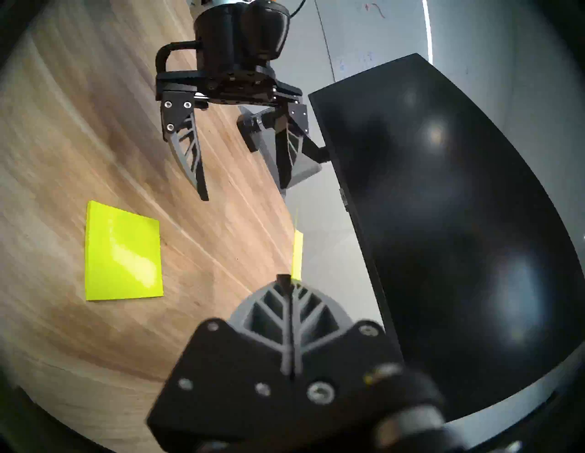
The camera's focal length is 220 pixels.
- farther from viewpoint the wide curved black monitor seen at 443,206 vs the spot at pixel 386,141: spot at pixel 386,141
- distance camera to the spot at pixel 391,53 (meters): 1.525
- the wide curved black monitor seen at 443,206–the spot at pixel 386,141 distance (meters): 0.191
